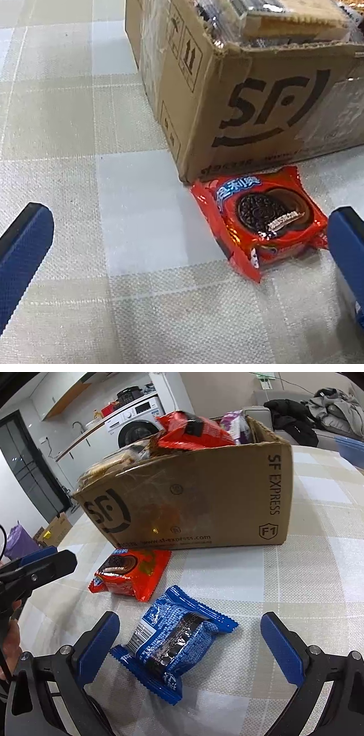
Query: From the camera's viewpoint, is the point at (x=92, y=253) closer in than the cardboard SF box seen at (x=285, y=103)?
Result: no
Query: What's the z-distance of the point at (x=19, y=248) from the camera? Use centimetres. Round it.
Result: Depth: 9 cm.
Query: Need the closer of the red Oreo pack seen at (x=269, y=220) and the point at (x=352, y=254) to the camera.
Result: The point at (x=352, y=254) sits closer.
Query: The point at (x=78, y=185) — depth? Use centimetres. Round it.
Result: Its depth is about 23 cm.
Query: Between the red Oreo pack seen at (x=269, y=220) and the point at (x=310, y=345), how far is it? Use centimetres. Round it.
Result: Estimated: 9 cm.
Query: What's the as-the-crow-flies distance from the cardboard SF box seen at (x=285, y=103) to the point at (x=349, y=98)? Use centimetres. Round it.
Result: They're about 6 cm apart.
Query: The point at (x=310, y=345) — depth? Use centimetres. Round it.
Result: About 19 cm.
